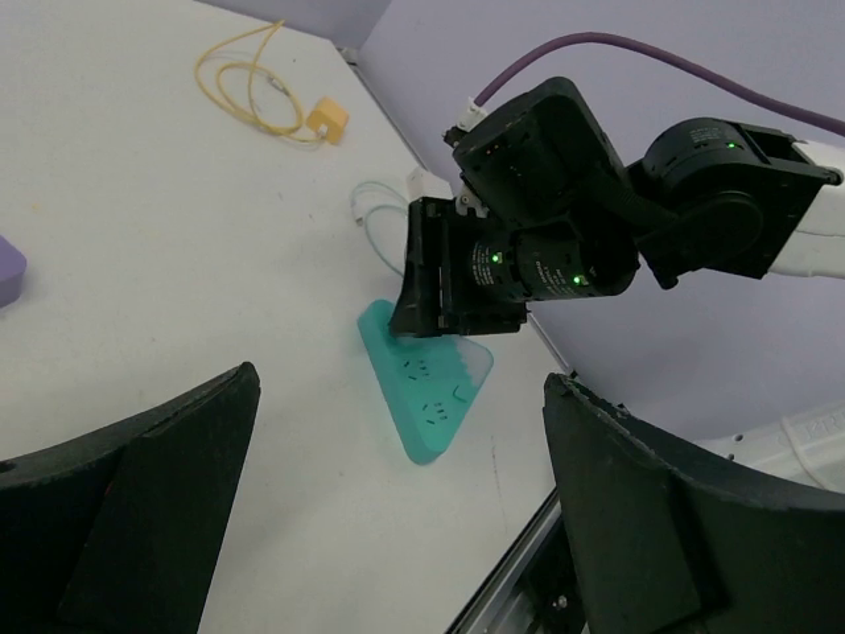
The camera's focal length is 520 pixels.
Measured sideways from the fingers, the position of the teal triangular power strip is 1.2 cm right.
